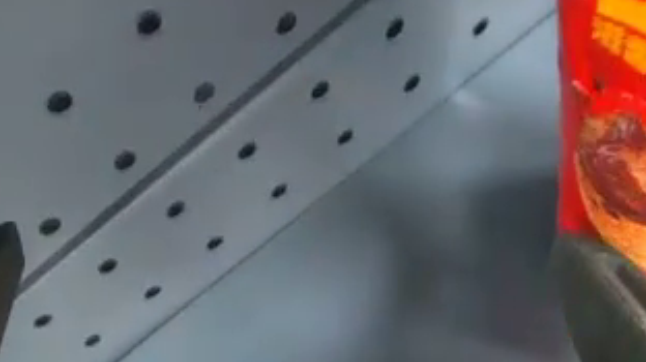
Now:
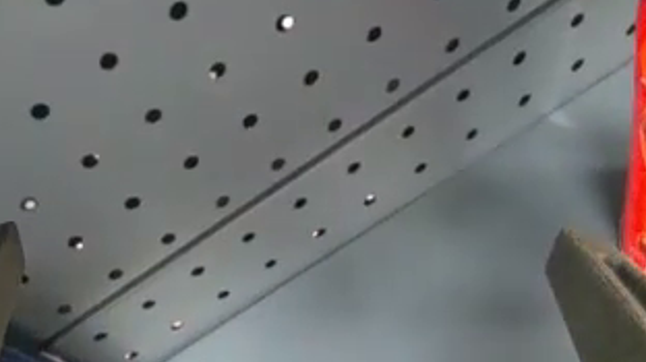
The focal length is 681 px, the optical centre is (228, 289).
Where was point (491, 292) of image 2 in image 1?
out of view
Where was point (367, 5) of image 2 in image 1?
out of view
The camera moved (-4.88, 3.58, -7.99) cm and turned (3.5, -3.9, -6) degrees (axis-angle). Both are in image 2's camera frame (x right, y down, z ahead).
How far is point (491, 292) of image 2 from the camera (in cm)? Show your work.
Same point in image 1: out of view, so can't triangulate
Depth by eye ≈ 25.7 cm
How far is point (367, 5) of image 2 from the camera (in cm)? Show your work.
Same point in image 1: out of view, so can't triangulate
Depth by eye ≈ 21.4 cm
